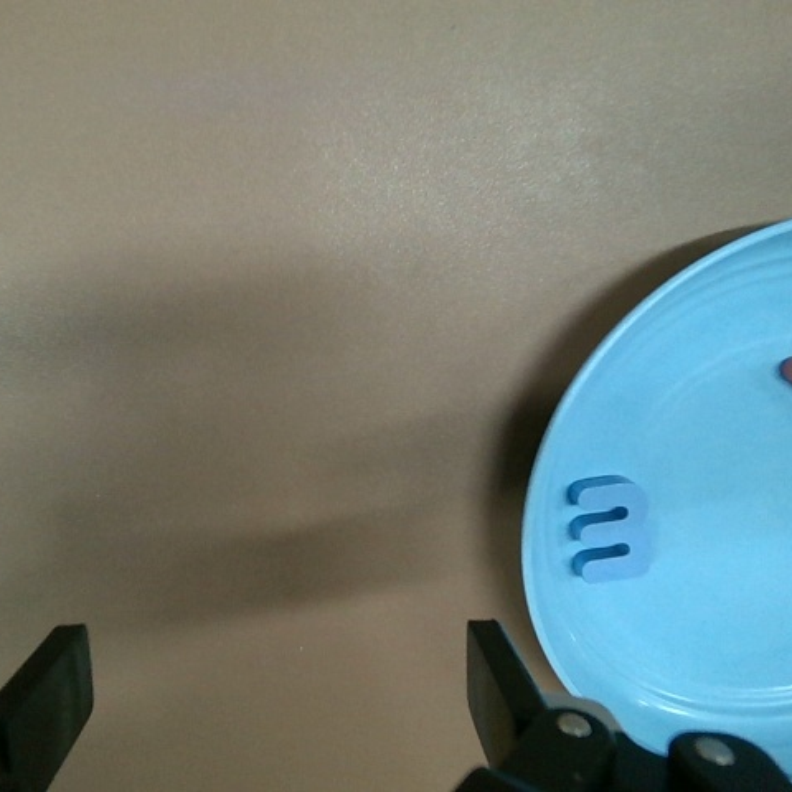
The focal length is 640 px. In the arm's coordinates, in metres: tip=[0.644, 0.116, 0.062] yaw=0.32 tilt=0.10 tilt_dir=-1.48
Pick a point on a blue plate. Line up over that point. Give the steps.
Blue plate: at (713, 662)
Spot straight below the gripper: (294, 527)
Offset right in the image ≈ 0.153 m
Offset up in the image ≈ -0.054 m
Image right, in the arm's axes = (cos(yaw), sin(yaw)) = (cos(0.32), sin(0.32)) = (0.949, 0.315)
Image up, in the arm's axes = (-sin(yaw), cos(yaw)) = (-0.315, 0.949)
Move = offset right × image right + offset up × image up = 0.153 × (0.949, 0.315) + (-0.054) × (-0.315, 0.949) = (0.162, -0.003) m
New position = tip + move = (0.644, 0.116) + (0.162, -0.003) = (0.806, 0.113) m
Distance to move = √(0.162² + (-0.003)²) = 0.162 m
Lined up before the move (within 0.02 m)? 0.162 ≥ 0.02, so no
